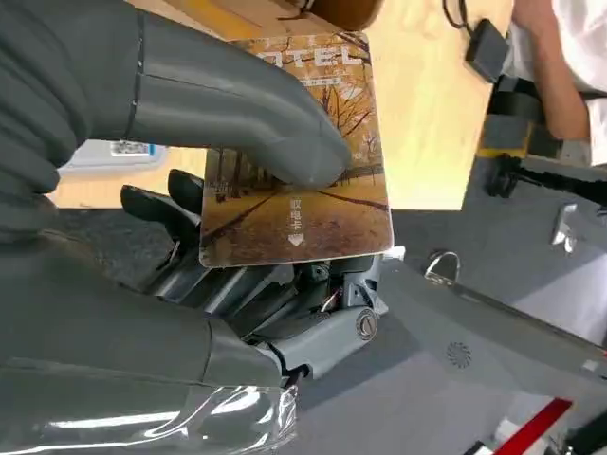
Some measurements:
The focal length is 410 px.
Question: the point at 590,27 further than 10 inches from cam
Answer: Yes

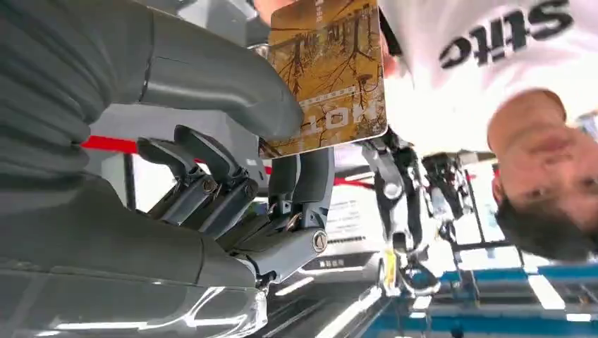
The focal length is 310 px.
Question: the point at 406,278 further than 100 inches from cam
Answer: No

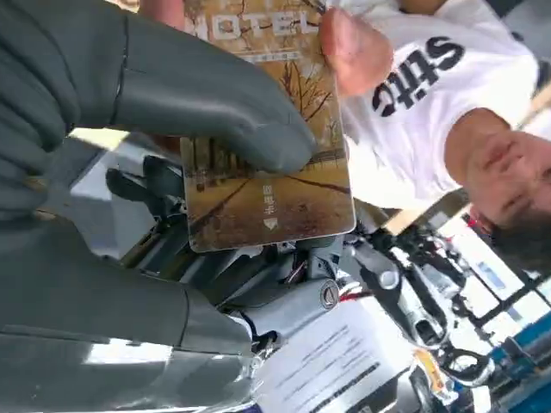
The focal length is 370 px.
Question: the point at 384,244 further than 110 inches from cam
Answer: No

